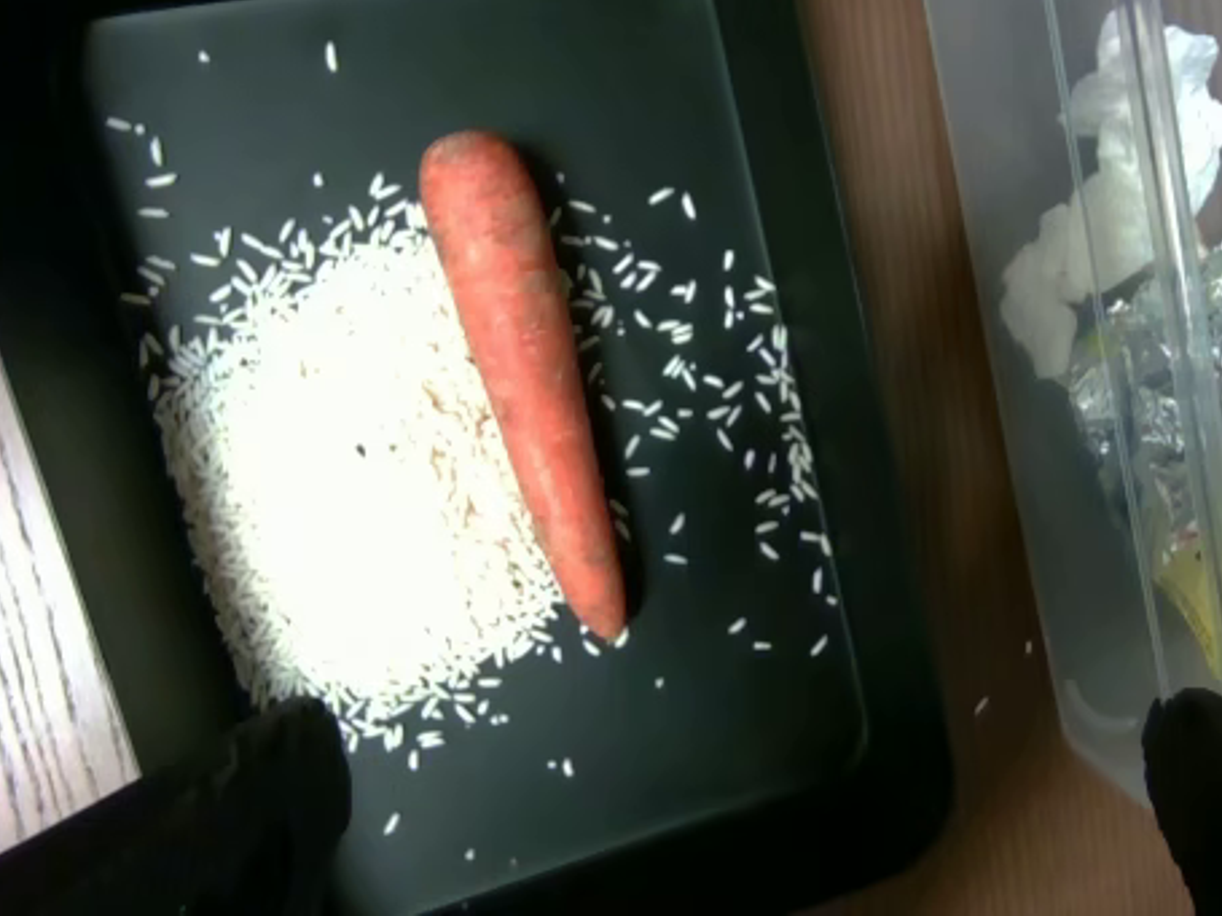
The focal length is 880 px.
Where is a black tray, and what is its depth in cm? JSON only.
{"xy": [753, 796], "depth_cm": 26.7}
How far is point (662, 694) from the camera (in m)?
0.26
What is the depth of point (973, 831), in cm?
28.8
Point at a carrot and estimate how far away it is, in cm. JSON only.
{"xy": [479, 192], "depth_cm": 21.5}
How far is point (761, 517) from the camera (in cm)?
26.1
